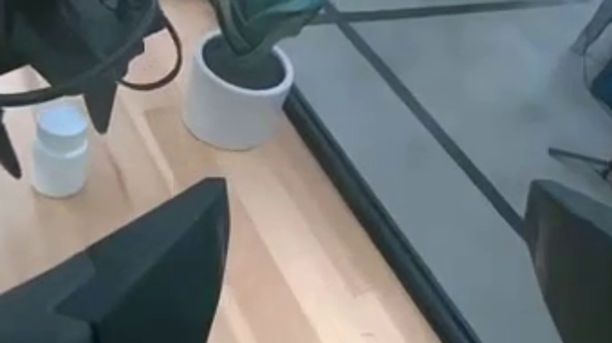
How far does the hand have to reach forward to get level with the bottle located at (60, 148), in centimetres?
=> About 30.2 cm.
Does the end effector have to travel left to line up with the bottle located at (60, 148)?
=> yes
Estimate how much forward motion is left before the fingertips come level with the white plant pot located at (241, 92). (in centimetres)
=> The white plant pot located at (241, 92) is 40.1 cm ahead.
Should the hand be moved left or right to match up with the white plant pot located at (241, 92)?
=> The answer is left.
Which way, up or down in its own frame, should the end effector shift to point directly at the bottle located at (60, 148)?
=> For pointing at the bottle located at (60, 148), the required vertical shift in the gripper frame is down.
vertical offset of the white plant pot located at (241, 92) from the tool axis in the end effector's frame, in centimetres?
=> The TCP, moving up or down in the gripper's frame to center on the white plant pot located at (241, 92), needs to go 10.7 cm down.
